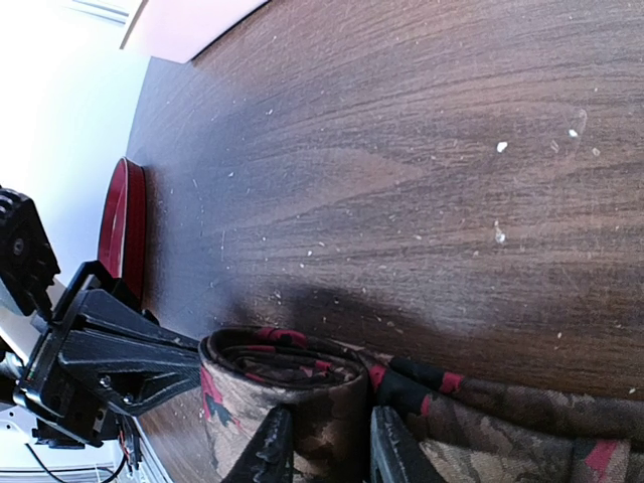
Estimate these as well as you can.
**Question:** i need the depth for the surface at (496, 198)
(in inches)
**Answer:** 3.4 inches.

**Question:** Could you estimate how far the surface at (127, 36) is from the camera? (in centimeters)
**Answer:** 23.9 centimeters.

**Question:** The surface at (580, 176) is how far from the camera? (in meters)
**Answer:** 0.070 meters.

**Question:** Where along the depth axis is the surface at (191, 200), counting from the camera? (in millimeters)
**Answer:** 250 millimeters.

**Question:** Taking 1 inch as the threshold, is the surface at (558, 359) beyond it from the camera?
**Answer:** Yes.

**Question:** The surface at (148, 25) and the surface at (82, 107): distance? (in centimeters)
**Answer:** 47.0 centimeters.

